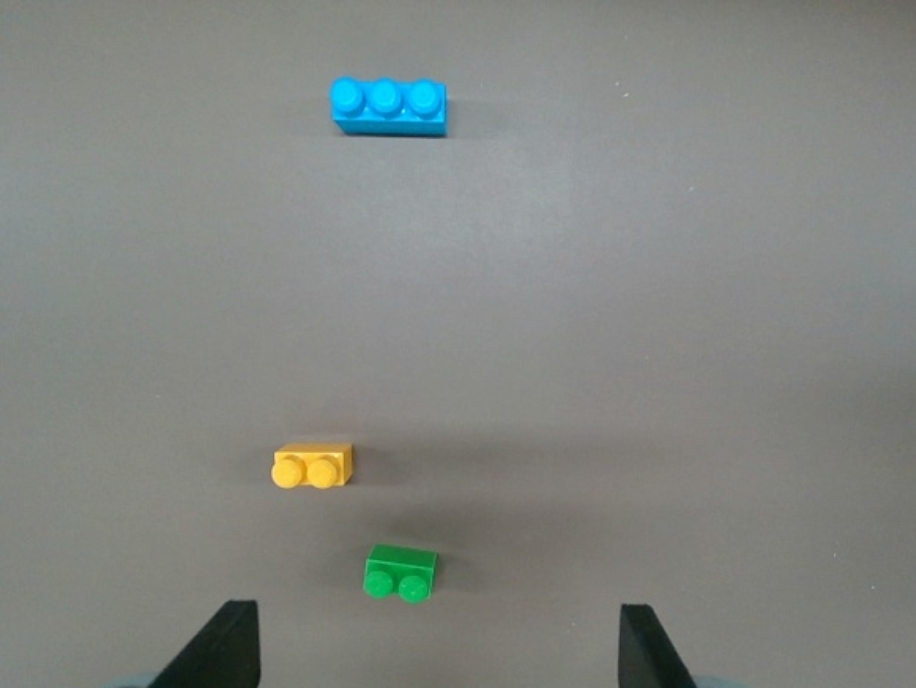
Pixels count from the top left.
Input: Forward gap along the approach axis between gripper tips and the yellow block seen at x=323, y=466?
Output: 36 centimeters
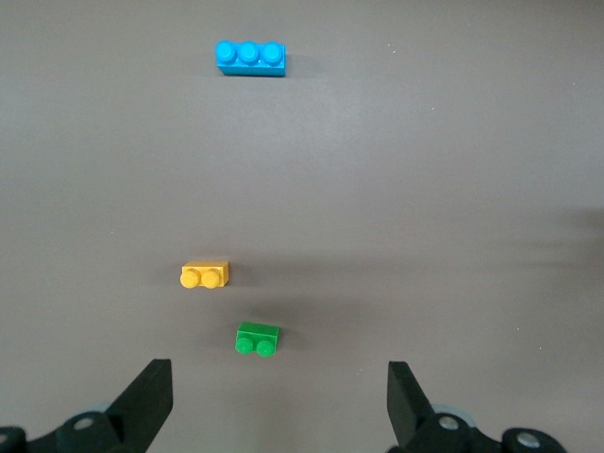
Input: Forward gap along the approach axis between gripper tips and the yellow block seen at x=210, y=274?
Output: 36 centimeters
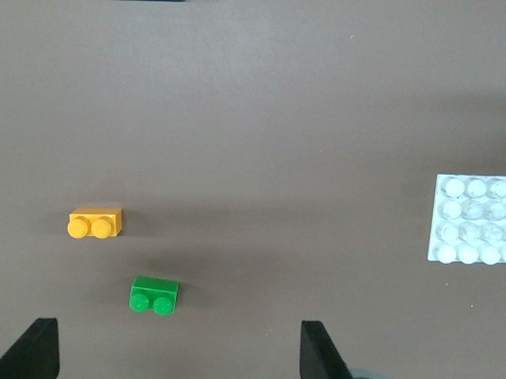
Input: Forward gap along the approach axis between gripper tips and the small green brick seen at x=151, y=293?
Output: 38 centimeters
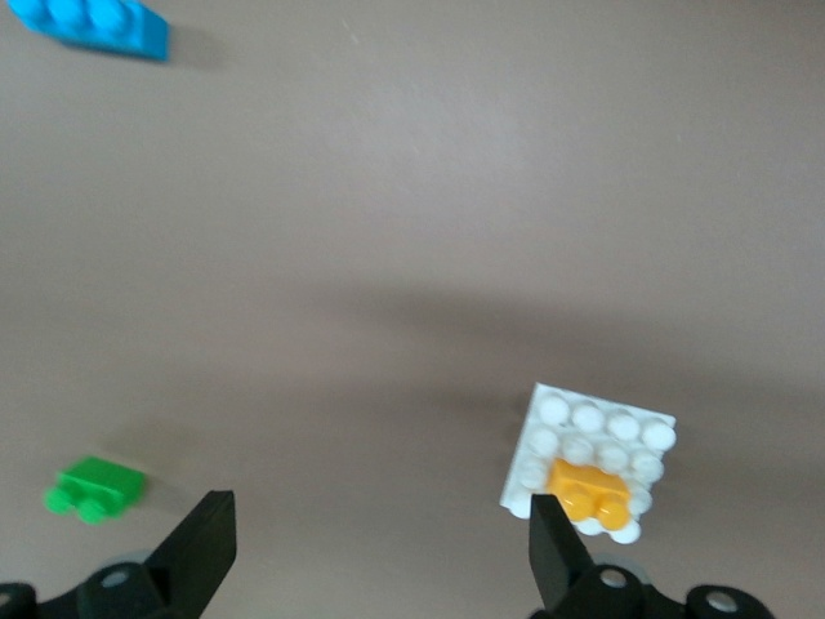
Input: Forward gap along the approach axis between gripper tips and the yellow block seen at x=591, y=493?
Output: 25 centimeters
